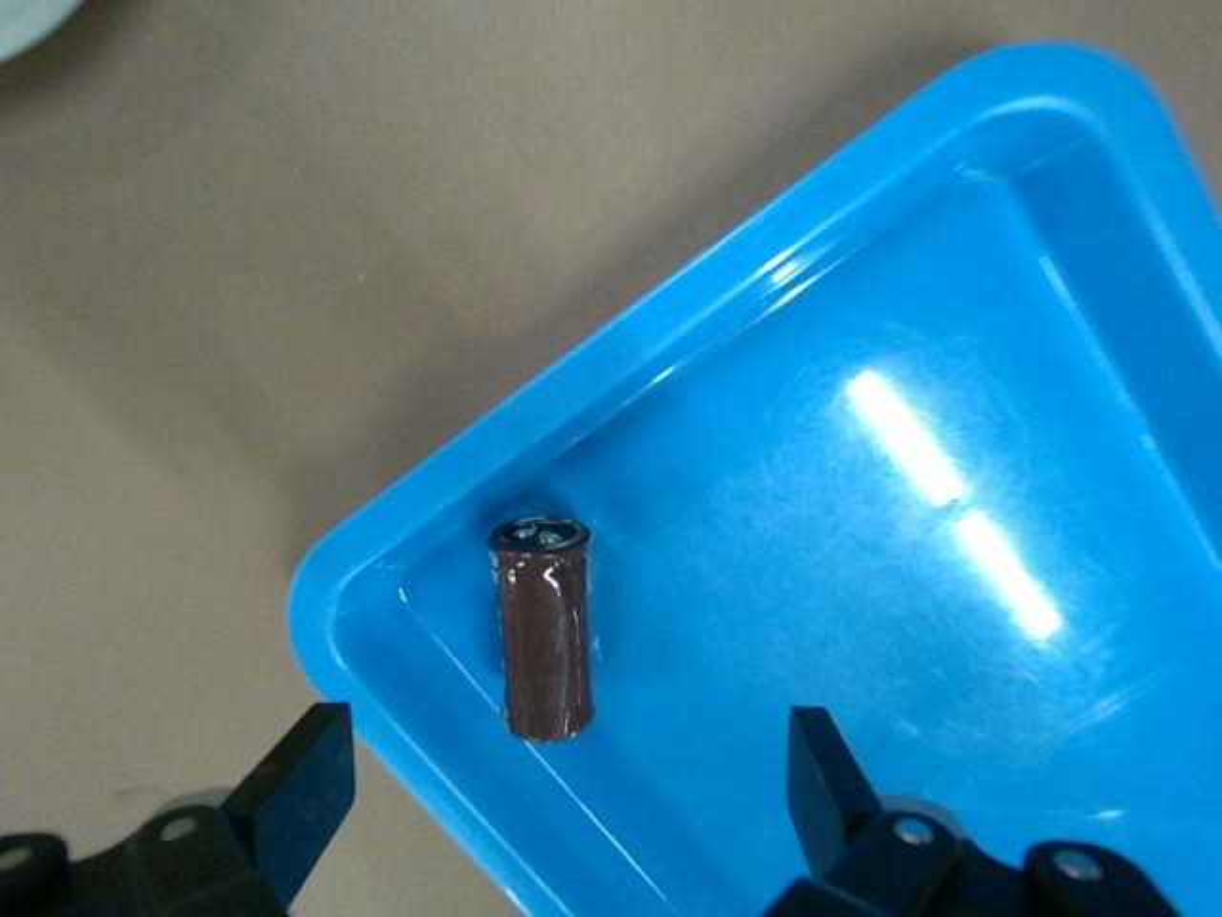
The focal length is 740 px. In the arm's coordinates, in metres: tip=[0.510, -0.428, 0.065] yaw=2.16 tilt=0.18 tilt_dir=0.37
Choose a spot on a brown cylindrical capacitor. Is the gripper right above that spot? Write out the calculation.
Brown cylindrical capacitor: pixel (545, 631)
Spot straight below the gripper: (587, 636)
Gap right in the image: about -0.011 m
Gap up in the image: about 0.005 m
Image right, in the arm's axes = (cos(yaw), sin(yaw)) = (cos(2.16), sin(2.16)) = (-0.556, 0.831)
Image up, in the arm's axes = (-sin(yaw), cos(yaw)) = (-0.831, -0.556)
Move = gap right * image right + gap up * image up = -0.011 * (-0.556, 0.831) + 0.005 * (-0.831, -0.556) = (0.002, -0.012) m
Target = tip + move = (0.510, -0.428) + (0.002, -0.012) = (0.512, -0.440) m
Distance to move = sqrt(0.002^2 + (-0.012)^2) = 0.012 m
Lined up (within 0.02 m)? 0.012 < 0.02, so yes
